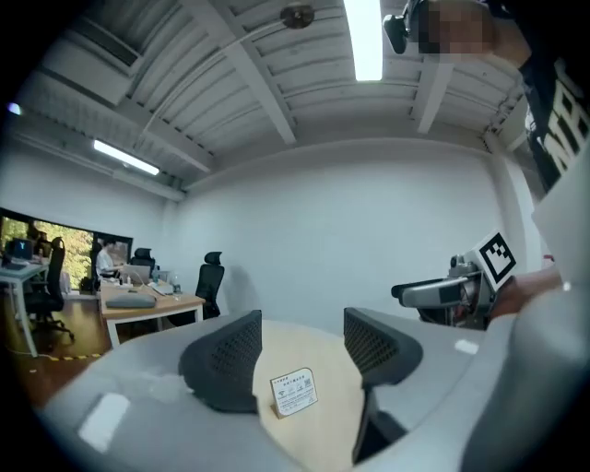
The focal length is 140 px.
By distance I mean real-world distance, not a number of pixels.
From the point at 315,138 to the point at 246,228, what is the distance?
144.8 centimetres

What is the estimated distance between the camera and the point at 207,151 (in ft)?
6.379

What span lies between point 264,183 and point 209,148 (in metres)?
1.314

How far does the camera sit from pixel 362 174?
1.366 metres

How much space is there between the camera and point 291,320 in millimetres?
1455

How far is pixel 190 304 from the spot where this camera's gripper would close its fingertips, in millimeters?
1225

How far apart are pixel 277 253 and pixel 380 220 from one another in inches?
45.60

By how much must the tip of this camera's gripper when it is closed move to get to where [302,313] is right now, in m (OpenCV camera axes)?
(0.037, 0.773, 1.309)

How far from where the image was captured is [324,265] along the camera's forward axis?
4.618 ft

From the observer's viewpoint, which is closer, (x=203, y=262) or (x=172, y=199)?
(x=203, y=262)

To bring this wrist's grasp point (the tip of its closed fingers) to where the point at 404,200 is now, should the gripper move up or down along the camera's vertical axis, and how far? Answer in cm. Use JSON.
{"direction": "up", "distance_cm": 44.1}

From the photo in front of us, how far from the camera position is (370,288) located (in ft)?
3.992

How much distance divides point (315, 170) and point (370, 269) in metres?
1.260

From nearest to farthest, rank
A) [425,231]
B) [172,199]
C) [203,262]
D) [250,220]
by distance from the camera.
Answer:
[425,231], [250,220], [203,262], [172,199]

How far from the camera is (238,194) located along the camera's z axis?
1.933m

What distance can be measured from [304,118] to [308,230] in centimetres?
144.6

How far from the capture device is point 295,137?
4.997 ft

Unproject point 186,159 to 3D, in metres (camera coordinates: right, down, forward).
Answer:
(-1.814, -1.280, 1.718)

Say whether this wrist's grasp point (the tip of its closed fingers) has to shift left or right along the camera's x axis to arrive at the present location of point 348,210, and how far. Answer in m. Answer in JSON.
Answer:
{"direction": "right", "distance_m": 0.503}

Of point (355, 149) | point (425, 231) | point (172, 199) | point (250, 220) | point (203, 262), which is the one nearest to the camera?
point (425, 231)

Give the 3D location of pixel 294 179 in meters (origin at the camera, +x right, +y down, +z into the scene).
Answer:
(-0.051, -0.734, 1.637)

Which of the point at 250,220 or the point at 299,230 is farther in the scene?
the point at 250,220

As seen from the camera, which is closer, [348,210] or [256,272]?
[348,210]

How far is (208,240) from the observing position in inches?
81.03

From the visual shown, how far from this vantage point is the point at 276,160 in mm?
1770

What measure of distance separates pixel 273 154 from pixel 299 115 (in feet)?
1.976

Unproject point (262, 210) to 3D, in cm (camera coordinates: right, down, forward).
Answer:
(-46.9, -36.3, 174.4)
